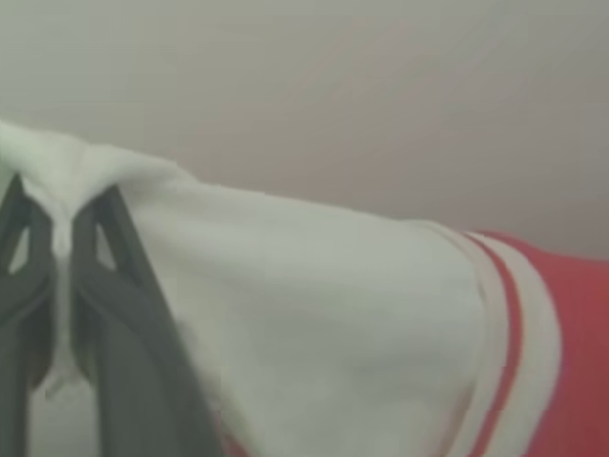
### Report the point-to-point distance between the surface at x=410, y=36 and the surface at x=550, y=80. Tell me briefly.
Straight-line distance, the surface at x=410, y=36 to the surface at x=550, y=80: 7.0 cm.

### Report the point-to-point distance between the surface at x=438, y=3 and the surface at x=284, y=44. Tell me briefly.
Straight-line distance, the surface at x=438, y=3 to the surface at x=284, y=44: 6.2 cm.

### Report the point-to-point distance between the surface at x=602, y=37 and the surface at x=434, y=69. Tell me briefly.
Straight-line distance, the surface at x=602, y=37 to the surface at x=434, y=69: 7.2 cm.

### Estimate the camera's range to the surface at x=438, y=3. Tell me briefly.
Seen from the camera, the surface at x=438, y=3 lies at a depth of 28.3 cm.

### Looking at this photo, what's the depth of the surface at x=550, y=80? Tell me briefly.
The depth of the surface at x=550, y=80 is 32.2 cm.

### How far into the scene is the surface at x=284, y=44, counting from the camera? Tell me briefly.
The z-distance from the camera to the surface at x=284, y=44 is 27.1 cm.

### How far away from the viewer does the surface at x=434, y=69 sit? Tell me briefly.
Seen from the camera, the surface at x=434, y=69 lies at a depth of 30.0 cm.

### What's the camera depth reading for the surface at x=602, y=37? Tell me briefly.
The camera is separated from the surface at x=602, y=37 by 31.7 cm.

